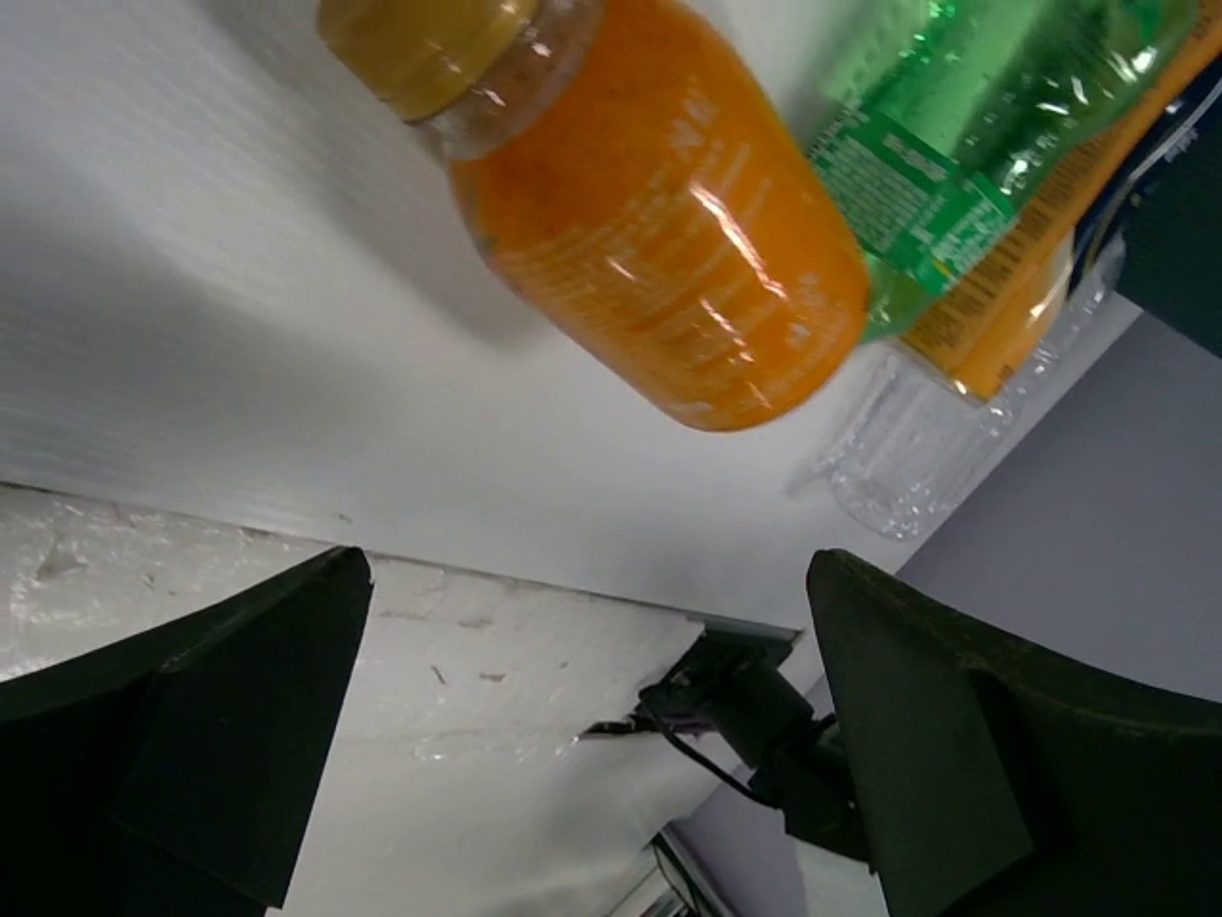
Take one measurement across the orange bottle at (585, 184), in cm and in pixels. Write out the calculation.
Physical span ≈ 5.8 cm
Edge pixels: (486, 257), (745, 67)
Span in pixels = sqrt((745 - 486)^2 + (257 - 67)^2) = 321 px
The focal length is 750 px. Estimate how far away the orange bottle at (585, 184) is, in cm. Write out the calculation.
Depth = focal length * physical span / span in pixels = 750 * 5.8 / 321 = 13.6 cm
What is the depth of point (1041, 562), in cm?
72.6
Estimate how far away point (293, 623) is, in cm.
10.9
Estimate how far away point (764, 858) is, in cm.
80.3
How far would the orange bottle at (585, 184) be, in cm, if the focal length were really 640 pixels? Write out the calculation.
Depth = focal length * physical span / span in pixels = 640 * 5.8 / 321 = 11.6 cm
